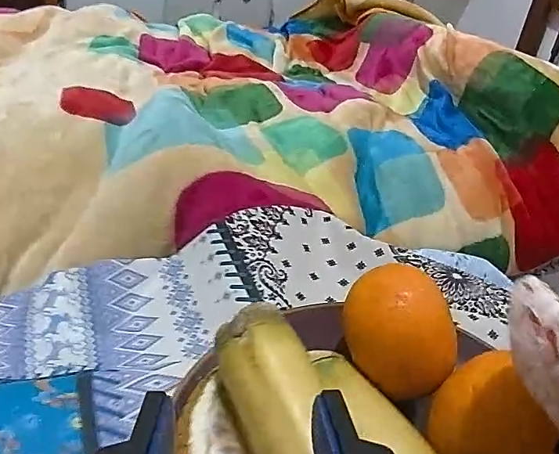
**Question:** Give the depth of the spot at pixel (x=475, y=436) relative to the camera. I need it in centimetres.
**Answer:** approximately 15.4 centimetres

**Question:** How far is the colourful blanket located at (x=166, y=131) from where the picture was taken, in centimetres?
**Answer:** approximately 39.4 centimetres

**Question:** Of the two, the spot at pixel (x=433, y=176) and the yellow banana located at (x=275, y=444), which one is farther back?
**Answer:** the spot at pixel (x=433, y=176)

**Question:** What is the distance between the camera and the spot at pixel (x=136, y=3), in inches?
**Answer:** approximately 66.3 inches

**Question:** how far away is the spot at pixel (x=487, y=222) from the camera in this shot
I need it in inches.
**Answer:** approximately 19.9 inches

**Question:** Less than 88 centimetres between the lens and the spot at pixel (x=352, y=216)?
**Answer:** yes

